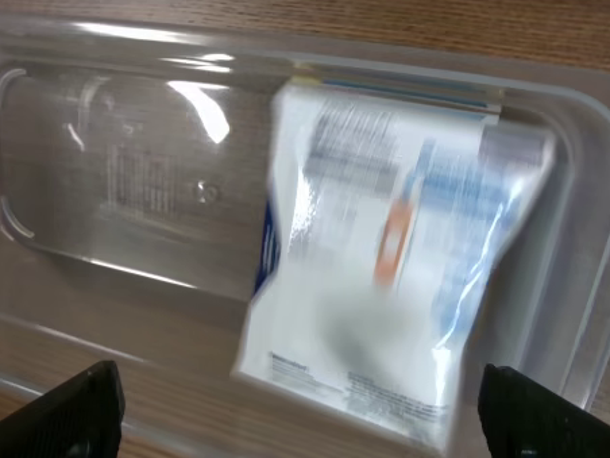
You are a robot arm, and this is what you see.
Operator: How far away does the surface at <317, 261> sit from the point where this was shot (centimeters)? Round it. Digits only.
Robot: 14
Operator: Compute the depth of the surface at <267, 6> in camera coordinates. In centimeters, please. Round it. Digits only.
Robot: 20
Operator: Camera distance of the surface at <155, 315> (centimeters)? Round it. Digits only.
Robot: 26
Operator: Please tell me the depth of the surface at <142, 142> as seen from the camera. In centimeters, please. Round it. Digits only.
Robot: 24
